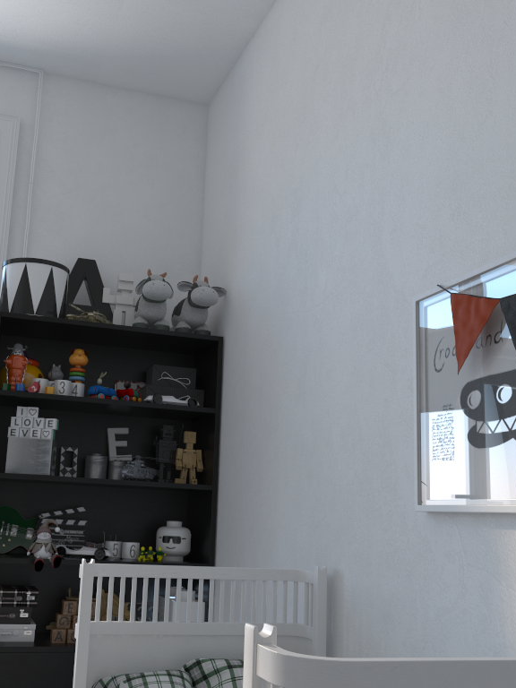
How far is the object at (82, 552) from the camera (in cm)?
305.6
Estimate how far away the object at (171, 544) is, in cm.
321.0
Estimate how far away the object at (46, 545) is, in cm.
290.8
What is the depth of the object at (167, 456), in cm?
331.4
